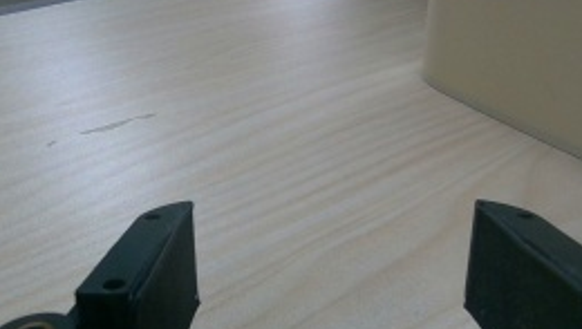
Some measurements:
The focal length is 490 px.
Query: Pixel column 442, row 81 or pixel column 128, row 25: which one is nearer the camera?
Result: pixel column 442, row 81
Query: Measure the straight-line distance from pixel column 48, row 59 to pixel column 292, row 36. Use cm.
Result: 15 cm
Query: Does the camera see pixel column 345, row 66 at a greater distance than pixel column 296, row 121? Write 1 for yes and 0 for no.
Result: 1
Query: In this picture, how far from the camera is pixel column 292, row 36 in cm?
Result: 31 cm
